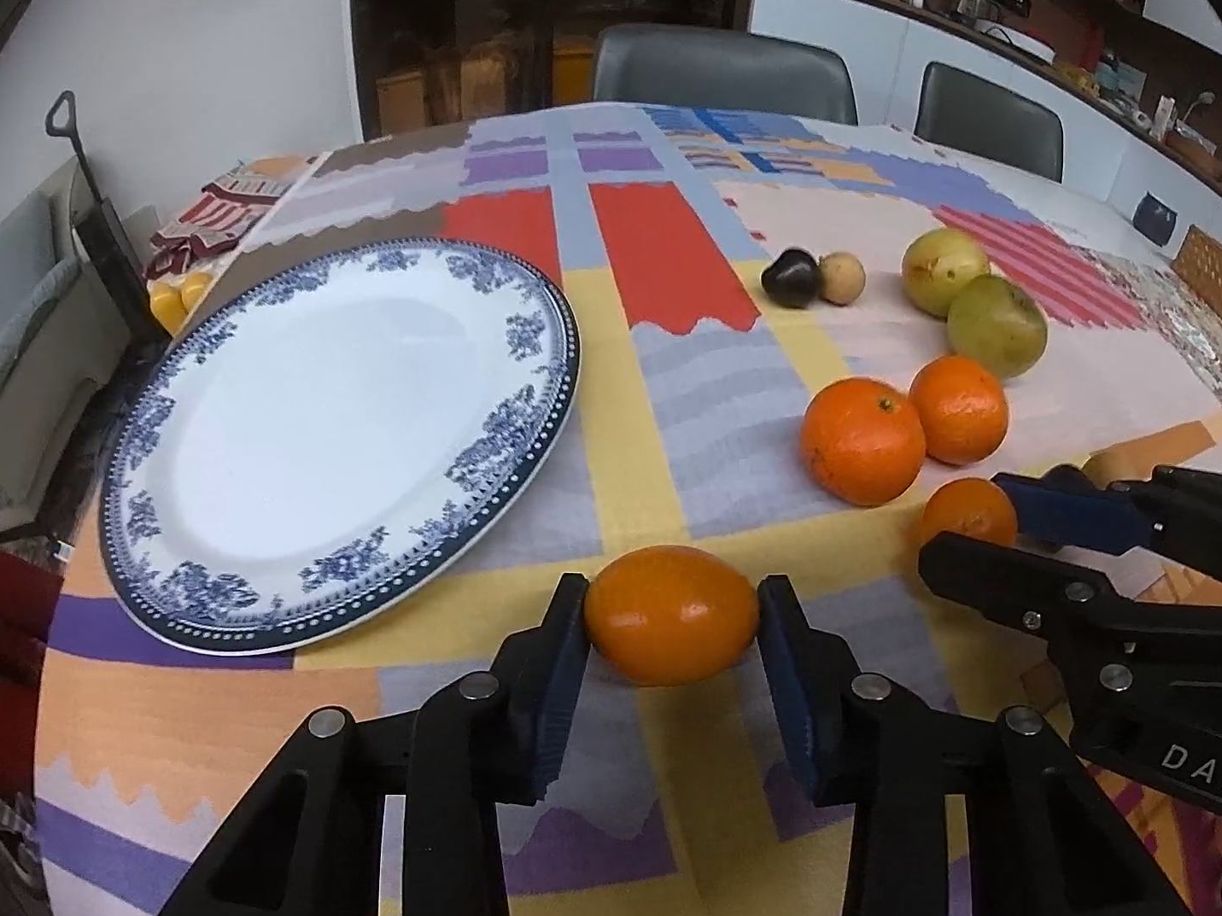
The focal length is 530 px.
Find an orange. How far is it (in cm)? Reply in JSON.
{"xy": [668, 613], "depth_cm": 10.3}
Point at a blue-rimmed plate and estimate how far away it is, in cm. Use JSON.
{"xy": [330, 440], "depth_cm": 15.8}
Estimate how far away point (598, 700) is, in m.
0.118
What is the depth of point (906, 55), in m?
0.882
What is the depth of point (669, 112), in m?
0.495
